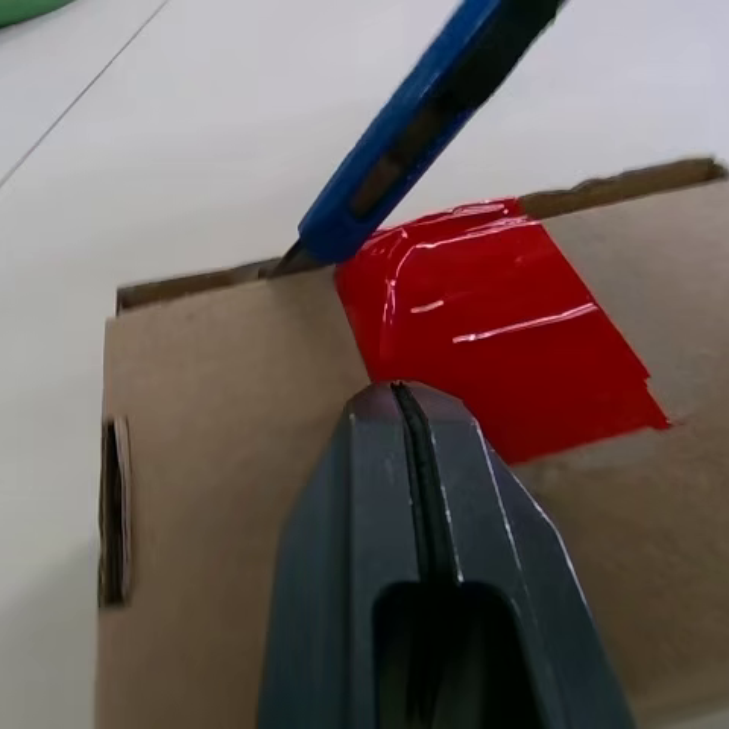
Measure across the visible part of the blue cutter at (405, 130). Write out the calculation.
Physical size ~ 1.3 cm
Edge pixels: (381, 110), (438, 156)
Size in the image = sqrt((438 - 381)**2 + (156 - 110)**2) = 73 px
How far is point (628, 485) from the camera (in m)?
0.090
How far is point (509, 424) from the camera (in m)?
0.099
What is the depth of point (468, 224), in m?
0.131
